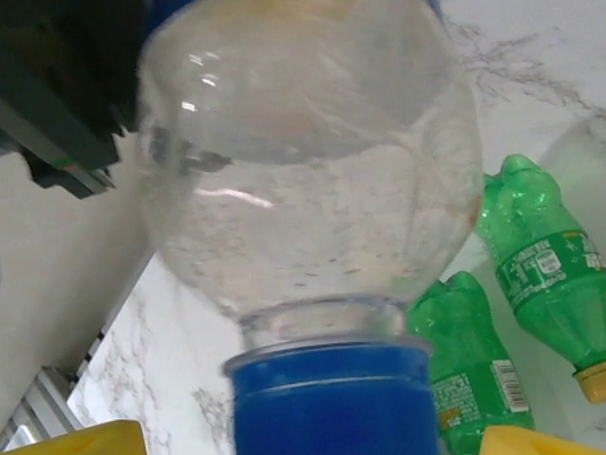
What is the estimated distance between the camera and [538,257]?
30.3 centimetres

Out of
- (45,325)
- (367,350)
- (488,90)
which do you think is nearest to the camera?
(367,350)

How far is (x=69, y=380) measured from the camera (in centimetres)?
62.7

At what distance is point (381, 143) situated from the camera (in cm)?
8.7

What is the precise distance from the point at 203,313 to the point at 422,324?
0.256 m

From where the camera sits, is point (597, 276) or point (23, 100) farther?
point (597, 276)

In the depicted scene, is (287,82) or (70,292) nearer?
(287,82)

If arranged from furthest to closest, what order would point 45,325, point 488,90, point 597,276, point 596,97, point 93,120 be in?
point 45,325, point 488,90, point 596,97, point 597,276, point 93,120

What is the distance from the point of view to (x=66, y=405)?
1.904 feet

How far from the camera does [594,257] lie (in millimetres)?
301

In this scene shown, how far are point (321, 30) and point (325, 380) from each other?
0.186 feet

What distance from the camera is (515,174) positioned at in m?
0.342

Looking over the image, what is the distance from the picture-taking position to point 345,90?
0.279 feet

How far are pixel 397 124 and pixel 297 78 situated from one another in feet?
0.060

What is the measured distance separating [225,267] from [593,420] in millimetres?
310

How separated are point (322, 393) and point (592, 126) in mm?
379

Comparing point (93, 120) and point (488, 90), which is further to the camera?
point (488, 90)

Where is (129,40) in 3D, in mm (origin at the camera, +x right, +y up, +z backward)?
(-50, 54, -152)

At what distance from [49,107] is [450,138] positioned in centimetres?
7.7

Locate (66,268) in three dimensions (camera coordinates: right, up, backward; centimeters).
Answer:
(-27.7, -4.9, -60.5)

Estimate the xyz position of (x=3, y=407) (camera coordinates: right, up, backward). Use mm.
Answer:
(-359, -215, -611)

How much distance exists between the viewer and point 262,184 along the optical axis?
0.088 meters

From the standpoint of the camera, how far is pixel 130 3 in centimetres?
15.4
